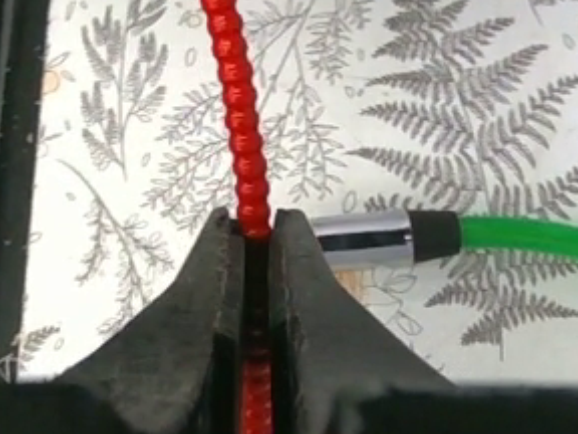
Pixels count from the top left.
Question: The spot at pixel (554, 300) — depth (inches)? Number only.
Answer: 13.6

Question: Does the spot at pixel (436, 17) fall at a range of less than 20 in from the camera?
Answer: yes

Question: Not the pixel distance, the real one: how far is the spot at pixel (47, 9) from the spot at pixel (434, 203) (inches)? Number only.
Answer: 7.2

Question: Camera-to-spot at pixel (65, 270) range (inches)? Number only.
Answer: 13.6

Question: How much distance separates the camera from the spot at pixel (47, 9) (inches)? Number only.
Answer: 14.4

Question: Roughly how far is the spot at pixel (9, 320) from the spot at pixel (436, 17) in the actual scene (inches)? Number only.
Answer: 8.4

